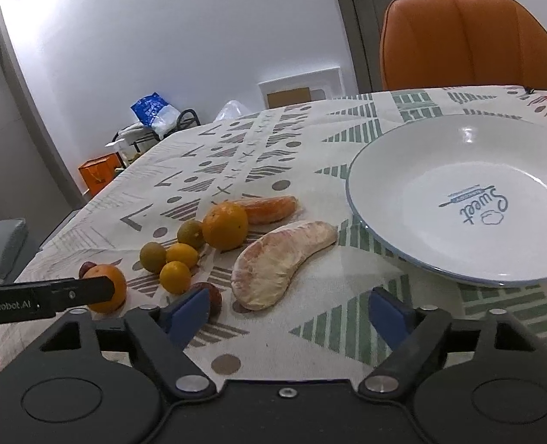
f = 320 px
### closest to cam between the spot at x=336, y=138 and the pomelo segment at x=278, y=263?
pomelo segment at x=278, y=263

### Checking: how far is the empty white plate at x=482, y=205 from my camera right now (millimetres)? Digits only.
209

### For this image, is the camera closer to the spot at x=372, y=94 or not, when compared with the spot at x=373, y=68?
Yes

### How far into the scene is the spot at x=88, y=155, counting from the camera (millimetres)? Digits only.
2433

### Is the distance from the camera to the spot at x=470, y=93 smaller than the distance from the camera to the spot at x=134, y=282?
No

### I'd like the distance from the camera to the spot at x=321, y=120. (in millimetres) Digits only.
430

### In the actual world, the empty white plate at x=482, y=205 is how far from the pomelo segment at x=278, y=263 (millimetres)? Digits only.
161

